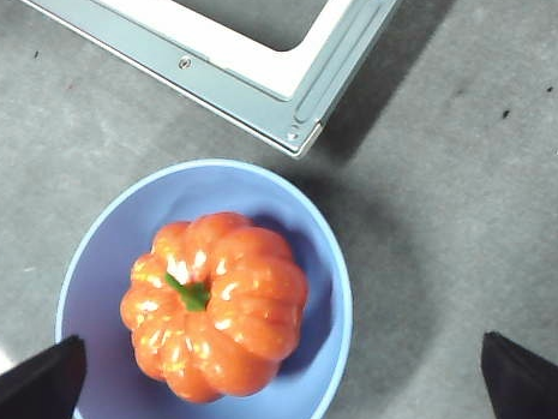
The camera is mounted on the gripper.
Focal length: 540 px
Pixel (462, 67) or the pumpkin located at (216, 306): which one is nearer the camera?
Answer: The pumpkin located at (216, 306).
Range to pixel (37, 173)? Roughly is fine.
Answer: Around 0.34 m.
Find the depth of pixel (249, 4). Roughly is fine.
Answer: Around 0.32 m.
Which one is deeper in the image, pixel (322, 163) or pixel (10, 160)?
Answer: Pixel (10, 160).
